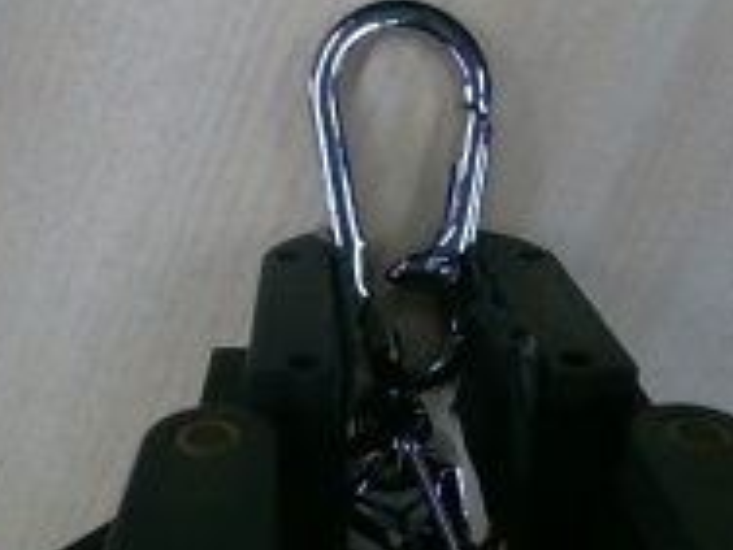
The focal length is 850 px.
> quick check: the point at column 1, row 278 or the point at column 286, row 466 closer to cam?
The point at column 286, row 466.
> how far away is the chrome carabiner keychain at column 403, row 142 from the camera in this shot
10.7 cm.
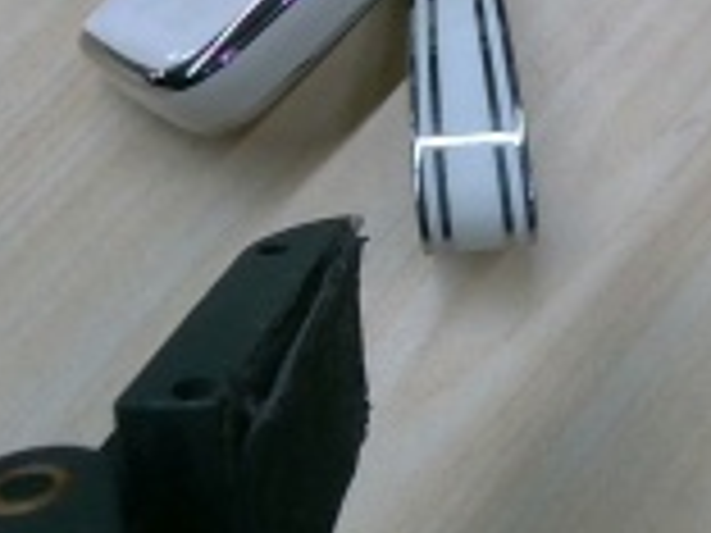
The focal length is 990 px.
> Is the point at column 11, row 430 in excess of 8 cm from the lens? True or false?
True.
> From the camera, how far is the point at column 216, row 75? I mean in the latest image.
15.7 cm.
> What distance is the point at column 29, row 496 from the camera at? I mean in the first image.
12.1 cm.
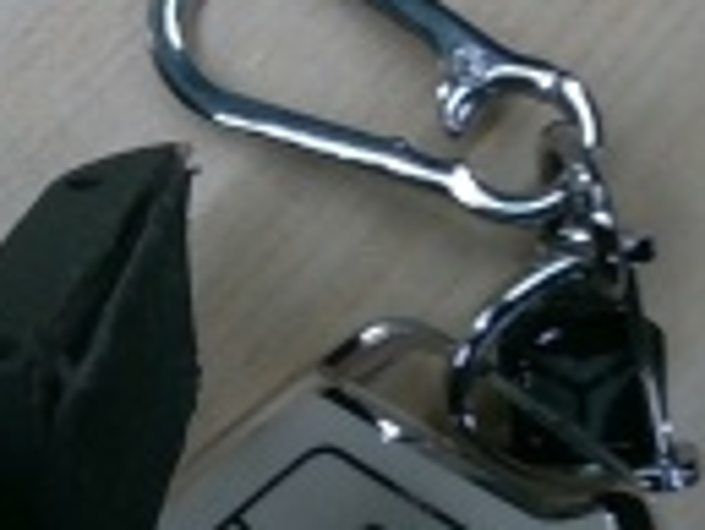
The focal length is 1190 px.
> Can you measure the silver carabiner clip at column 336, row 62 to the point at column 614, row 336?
4.0 cm.
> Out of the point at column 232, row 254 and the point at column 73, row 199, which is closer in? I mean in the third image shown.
The point at column 73, row 199.
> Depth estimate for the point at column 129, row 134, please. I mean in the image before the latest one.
18.3 cm.
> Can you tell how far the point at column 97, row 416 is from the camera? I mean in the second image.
16.6 cm.
